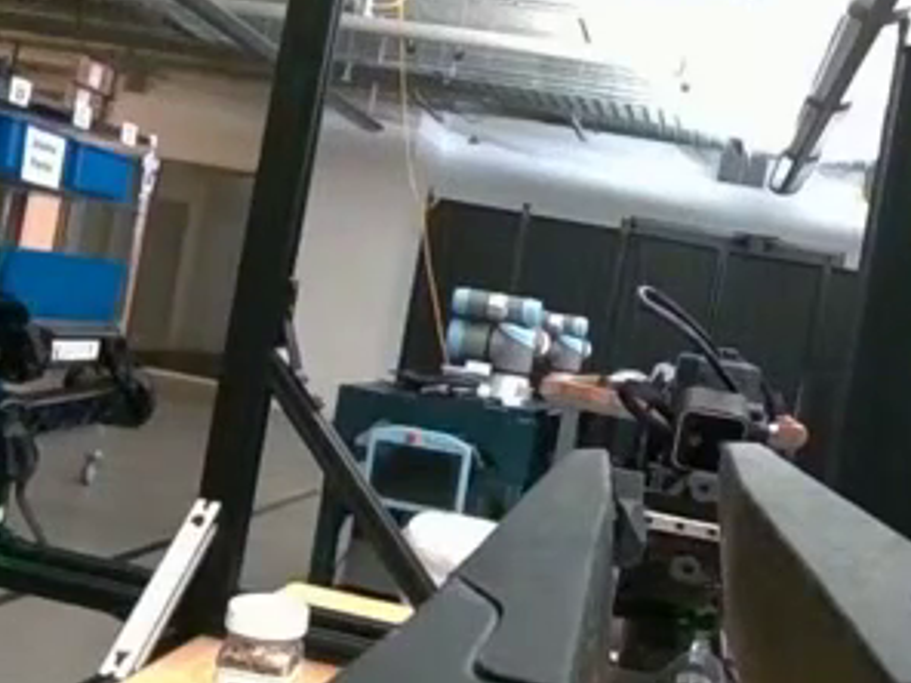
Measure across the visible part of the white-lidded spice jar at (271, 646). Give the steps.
Physical size ~ 4.4 cm
Endpoints: (223, 646), (303, 646)
Size in the image = 303 - 223 = 80 px
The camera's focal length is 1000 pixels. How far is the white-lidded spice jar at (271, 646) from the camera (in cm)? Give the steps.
Distance from the camera = focal length * physical size / size in the image = 1000 * 4.4 / 80 = 55.0 cm
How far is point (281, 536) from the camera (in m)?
3.769
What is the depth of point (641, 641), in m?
0.732
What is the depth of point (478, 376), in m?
2.925
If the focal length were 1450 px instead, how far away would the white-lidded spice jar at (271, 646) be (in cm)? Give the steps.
Distance from the camera = focal length * physical size / size in the image = 1450 * 4.4 / 80 = 79.8 cm
